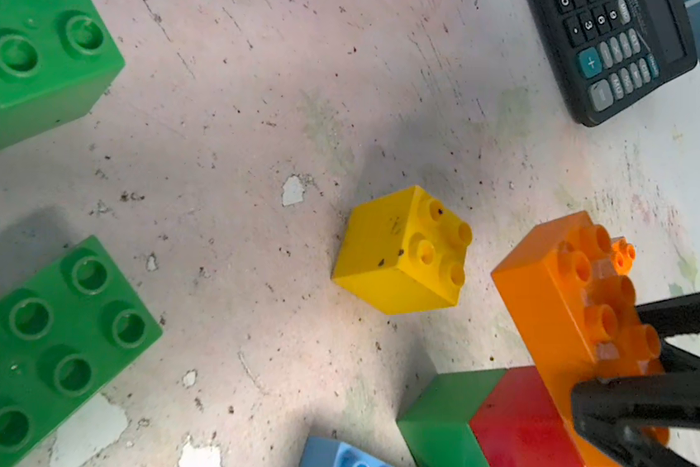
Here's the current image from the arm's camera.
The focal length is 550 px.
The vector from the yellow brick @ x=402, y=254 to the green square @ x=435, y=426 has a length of 6.4 cm.
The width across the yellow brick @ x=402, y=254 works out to 4.7 cm.
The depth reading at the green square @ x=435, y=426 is 20.6 cm.
